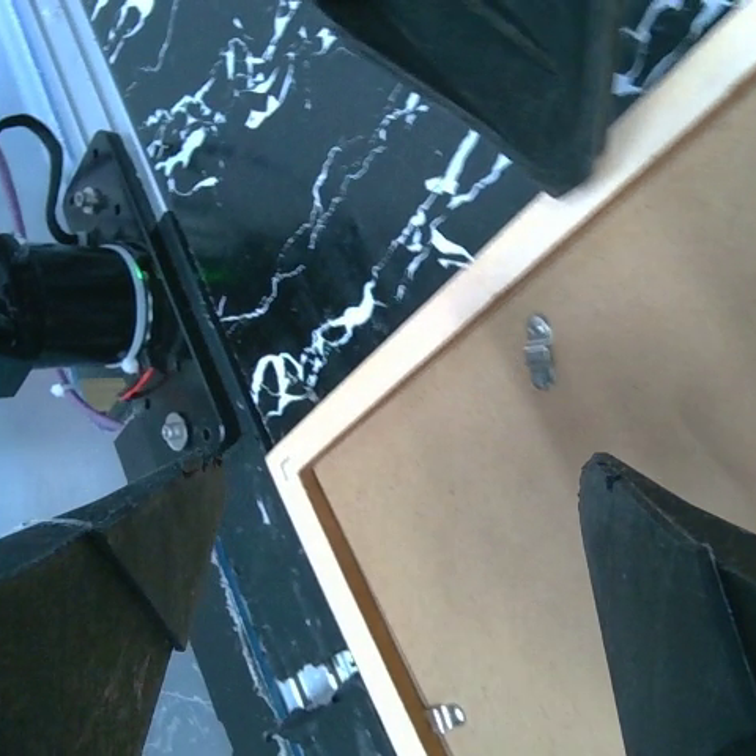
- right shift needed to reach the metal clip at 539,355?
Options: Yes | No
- Yes
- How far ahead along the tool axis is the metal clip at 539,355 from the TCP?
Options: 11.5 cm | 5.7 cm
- 5.7 cm
